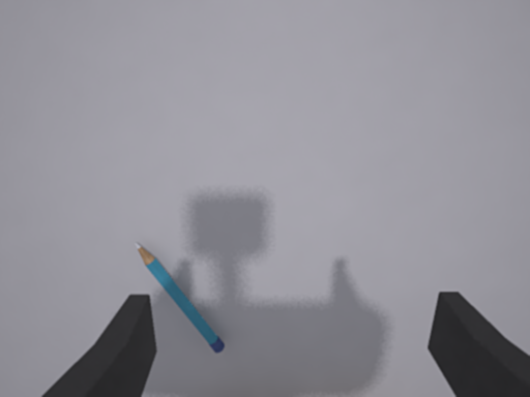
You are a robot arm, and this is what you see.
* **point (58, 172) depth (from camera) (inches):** 7.5
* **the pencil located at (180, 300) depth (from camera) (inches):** 8.5
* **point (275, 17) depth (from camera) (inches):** 6.4
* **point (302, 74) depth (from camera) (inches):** 6.7
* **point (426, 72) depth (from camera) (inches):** 6.7
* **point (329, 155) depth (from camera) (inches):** 7.4
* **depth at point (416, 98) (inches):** 6.9
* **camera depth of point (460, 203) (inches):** 7.8
